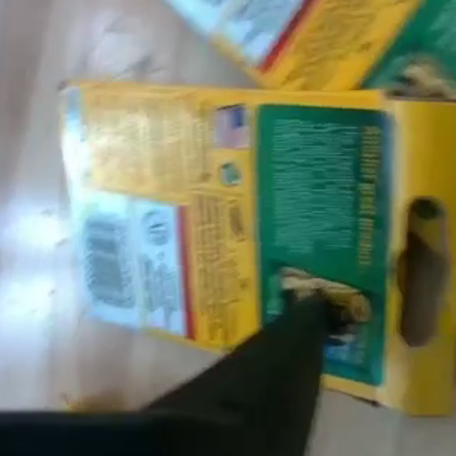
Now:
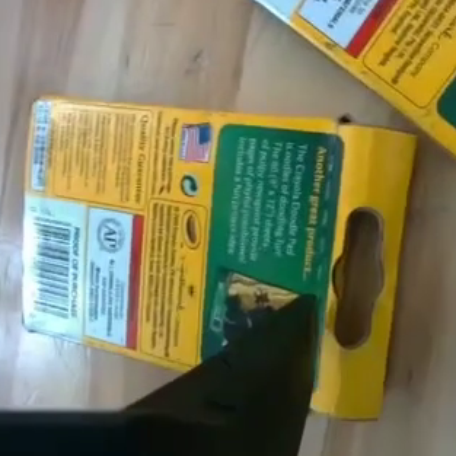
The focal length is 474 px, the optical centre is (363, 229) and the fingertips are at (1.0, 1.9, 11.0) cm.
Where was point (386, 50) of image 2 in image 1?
[290, 69]
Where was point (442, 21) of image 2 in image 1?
[338, 45]
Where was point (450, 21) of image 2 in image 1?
[345, 46]
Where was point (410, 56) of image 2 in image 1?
[310, 76]
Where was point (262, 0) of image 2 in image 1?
[189, 18]
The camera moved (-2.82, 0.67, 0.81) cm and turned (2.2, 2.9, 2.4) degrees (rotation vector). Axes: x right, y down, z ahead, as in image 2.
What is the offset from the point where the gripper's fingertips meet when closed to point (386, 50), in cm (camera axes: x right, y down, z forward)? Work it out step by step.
Same point in image 1: (290, 69)
Lens distortion: small
Corrected for the turn = (290, 69) rotated by (-2.2, -2.9, -2.4) degrees = (260, 91)
Parallax in x = 260 − 386 = -126 px
Pixels from centre = 260 − 363 = -103 px
Depth = (focal length × move right − pixels from centre × move ahead) ÷ parallax = (474 × (-2.82) − (-103) × 0.81) ÷ (-126) = (-1336.68 − (-83.43)) ÷ (-126) = -1253.25 ÷ (-126) = 9.9 cm
Right of the camera = (x − centre x) × depth ÷ focal length = (386 − 363) × 9.9 ÷ 474 = 0.5 cm
Down from the camera = (y − centre y) × depth ÷ focal length = (50 − 229) × 9.9 ÷ 474 = -3.7 cm
From the fingertips = (right, down, depth) − fingertips = (0.5, -3.7, 9.9) − (1.0, 1.9, 11.0) = (-0.5, -5.6, -1.1) cm
Between the fingers? no
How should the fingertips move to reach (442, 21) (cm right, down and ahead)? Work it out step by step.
Same point in image 1: (338, 45)
Lens distortion: small
Corrected for the turn = (338, 45) rotated by (-2.2, -2.9, -2.4) degrees = (307, 67)
Parallax in x = 307 − 442 = -135 px
Pixels from centre = 307 − 363 = -56 px
Depth = (focal length × move right − pixels from centre × move ahead) ÷ parallax = (474 × (-2.82) − (-56) × 0.81) ÷ (-135) = (-1336.68 − (-45.36)) ÷ (-135) = -1291.32 ÷ (-135) = 9.6 cm
Right of the camera = (x − centre x) × depth ÷ focal length = (442 − 363) × 9.6 ÷ 474 = 1.6 cm
Down from the camera = (y − centre y) × depth ÷ focal length = (21 − 229) × 9.6 ÷ 474 = -4.2 cm
From the fingertips = (right, down, depth) − fingertips = (1.6, -4.2, 9.6) − (1.0, 1.9, 11.0) = (0.6, -6.1, -1.4) cm
Between the fingers? no
